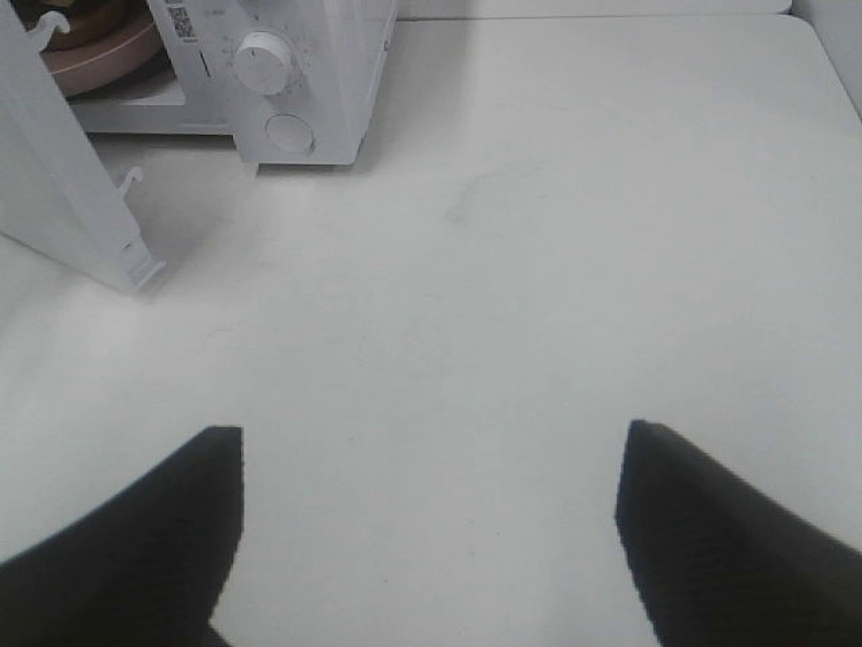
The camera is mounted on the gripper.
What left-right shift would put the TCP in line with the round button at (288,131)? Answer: 98 mm left
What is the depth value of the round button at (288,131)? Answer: 508 mm
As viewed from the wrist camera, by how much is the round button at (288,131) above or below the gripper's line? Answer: 8 mm up
